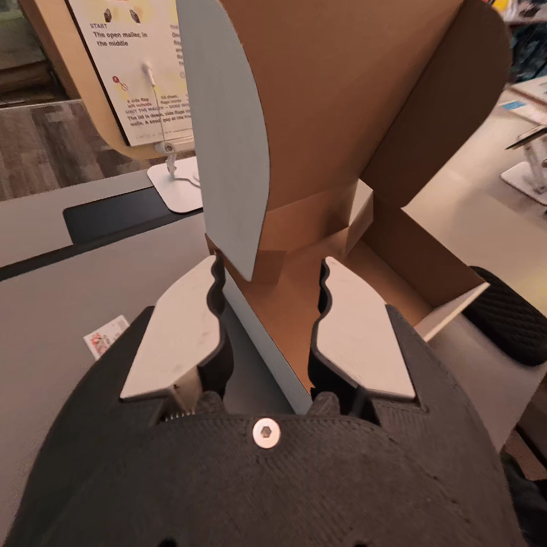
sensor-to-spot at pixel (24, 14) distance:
1.562 metres.
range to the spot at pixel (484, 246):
0.526 metres.
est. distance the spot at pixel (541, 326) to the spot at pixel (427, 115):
0.414 metres.
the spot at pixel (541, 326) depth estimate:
0.402 metres.
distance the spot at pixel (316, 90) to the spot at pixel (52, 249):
0.454 metres.
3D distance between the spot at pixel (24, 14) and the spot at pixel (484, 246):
2.947 metres.
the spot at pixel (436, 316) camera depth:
0.334 metres.
